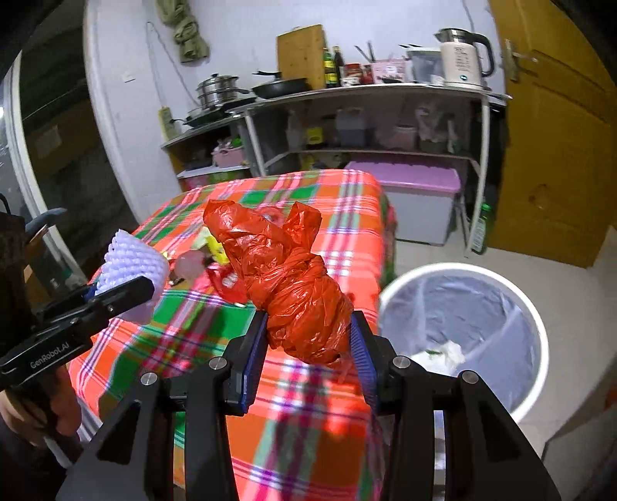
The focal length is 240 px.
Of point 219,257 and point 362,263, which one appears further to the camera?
point 219,257

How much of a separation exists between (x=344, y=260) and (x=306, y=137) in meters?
1.152

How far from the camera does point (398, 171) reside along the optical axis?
96.6 cm

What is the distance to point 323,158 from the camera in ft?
4.269

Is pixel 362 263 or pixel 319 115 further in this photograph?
pixel 319 115

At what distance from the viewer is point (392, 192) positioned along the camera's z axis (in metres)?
0.929

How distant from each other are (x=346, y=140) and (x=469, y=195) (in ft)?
2.403

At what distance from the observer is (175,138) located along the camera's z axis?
1.176 metres

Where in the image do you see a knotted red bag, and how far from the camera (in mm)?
(293, 285), 111 mm

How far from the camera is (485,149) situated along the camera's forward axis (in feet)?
1.976

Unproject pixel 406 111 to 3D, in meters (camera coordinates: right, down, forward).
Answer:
(0.525, -0.779, 0.994)

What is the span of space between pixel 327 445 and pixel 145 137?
65.89 inches

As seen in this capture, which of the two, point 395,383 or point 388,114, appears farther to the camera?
point 388,114

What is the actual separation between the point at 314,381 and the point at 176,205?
0.620 m

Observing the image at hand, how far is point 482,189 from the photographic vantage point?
2.298 feet

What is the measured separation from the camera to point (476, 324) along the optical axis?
308mm

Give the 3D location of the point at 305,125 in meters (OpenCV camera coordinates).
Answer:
(-0.011, -0.732, 1.161)

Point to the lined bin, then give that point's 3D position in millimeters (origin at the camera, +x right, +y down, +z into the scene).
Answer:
(463, 270), at (227, 17, 291)

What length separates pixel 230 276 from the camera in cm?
28.9
